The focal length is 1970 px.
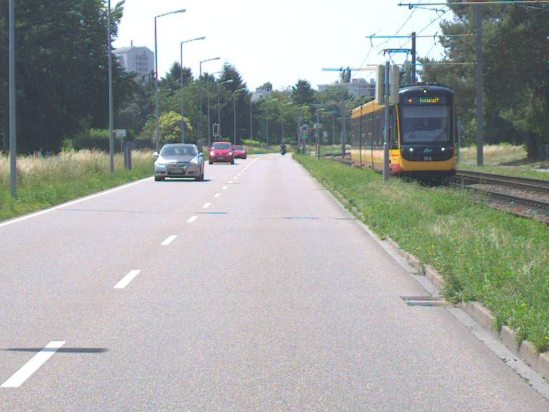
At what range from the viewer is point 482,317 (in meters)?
17.7

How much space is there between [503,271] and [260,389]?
722 cm

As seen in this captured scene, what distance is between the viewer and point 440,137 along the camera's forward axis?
71325 mm

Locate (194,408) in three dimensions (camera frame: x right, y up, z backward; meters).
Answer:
(-0.47, -1.18, -11.60)

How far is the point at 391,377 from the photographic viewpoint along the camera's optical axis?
1321 cm

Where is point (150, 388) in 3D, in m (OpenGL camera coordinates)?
(-0.79, -1.16, -12.62)

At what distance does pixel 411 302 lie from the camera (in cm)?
1933

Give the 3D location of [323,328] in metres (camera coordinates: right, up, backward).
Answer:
(0.42, -1.03, -16.75)

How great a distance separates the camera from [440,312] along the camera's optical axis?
18.4 meters

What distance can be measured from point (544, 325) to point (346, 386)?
2604 mm

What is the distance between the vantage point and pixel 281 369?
1363 centimetres

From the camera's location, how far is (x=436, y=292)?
2072 centimetres

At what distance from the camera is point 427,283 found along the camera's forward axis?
865 inches

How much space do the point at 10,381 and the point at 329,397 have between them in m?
2.18

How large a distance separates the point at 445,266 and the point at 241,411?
41.5ft

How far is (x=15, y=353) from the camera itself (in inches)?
576
